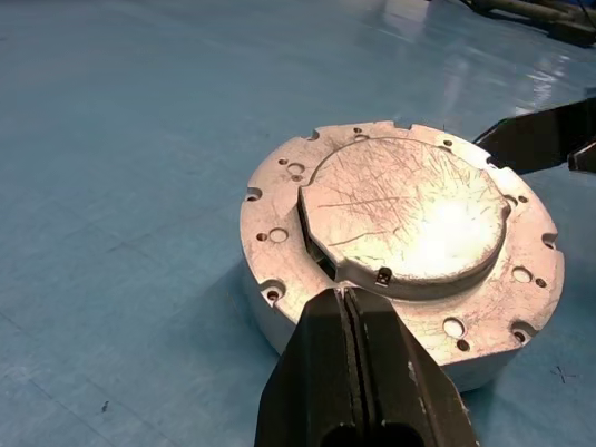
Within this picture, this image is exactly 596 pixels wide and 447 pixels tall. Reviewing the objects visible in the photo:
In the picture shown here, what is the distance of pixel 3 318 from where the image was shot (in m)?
0.12

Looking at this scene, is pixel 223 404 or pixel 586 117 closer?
pixel 223 404

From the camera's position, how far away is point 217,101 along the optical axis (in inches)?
11.05

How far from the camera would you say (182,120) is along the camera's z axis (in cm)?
24.8

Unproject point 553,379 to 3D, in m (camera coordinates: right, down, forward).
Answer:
(0.085, 0.052, 0.141)

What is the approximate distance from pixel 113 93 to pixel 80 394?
0.20 metres

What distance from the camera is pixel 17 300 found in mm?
129

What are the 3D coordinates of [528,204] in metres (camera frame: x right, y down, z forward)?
(0.073, -0.006, 0.137)

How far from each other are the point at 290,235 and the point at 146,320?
0.05 m

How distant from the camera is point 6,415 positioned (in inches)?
3.99

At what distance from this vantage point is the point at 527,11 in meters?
0.88

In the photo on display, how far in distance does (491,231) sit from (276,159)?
0.07 m

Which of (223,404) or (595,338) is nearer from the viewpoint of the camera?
(223,404)

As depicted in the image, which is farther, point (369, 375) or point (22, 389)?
point (22, 389)

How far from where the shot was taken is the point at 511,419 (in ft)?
0.41

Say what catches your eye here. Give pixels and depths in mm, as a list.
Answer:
- lid (408, 212): 124 mm

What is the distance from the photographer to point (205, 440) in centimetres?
10.5

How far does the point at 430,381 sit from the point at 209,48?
1.176 feet
